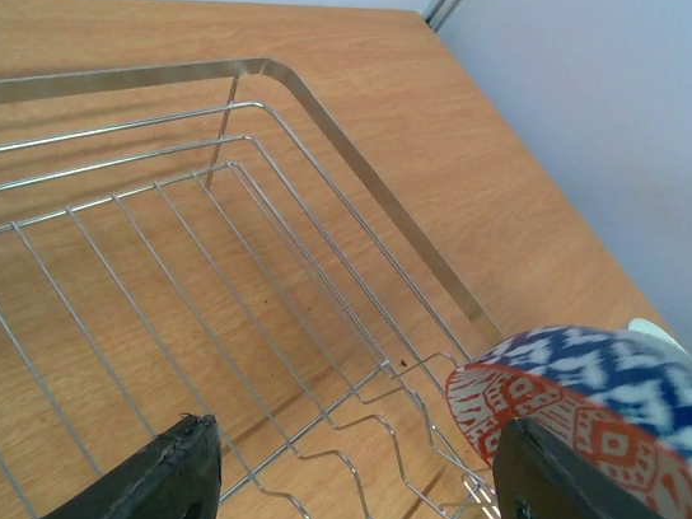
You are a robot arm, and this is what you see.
Query: Pixel (283, 339) — depth? Round it.
Result: Roughly 0.36 meters
Query: Compute the depth of pixel (464, 411) in camera coordinates. Round it.
Result: Roughly 0.19 meters
Query: Determine the distance from pixel (291, 354) to pixel (171, 414). Round it.
Result: Roughly 0.09 meters
Query: Could you tell me how far apart pixel (464, 411) and pixel (314, 59) really are? Round it.
Result: Roughly 0.47 meters
Query: Along the viewing direction, how far away is pixel (314, 59)? Round it.
Result: Roughly 0.56 meters
Query: Report the depth value at pixel (179, 233). Round it.
Result: Roughly 0.36 meters
Query: Of pixel (291, 354) and pixel (171, 414), is the latter farther from the camera?
Result: No
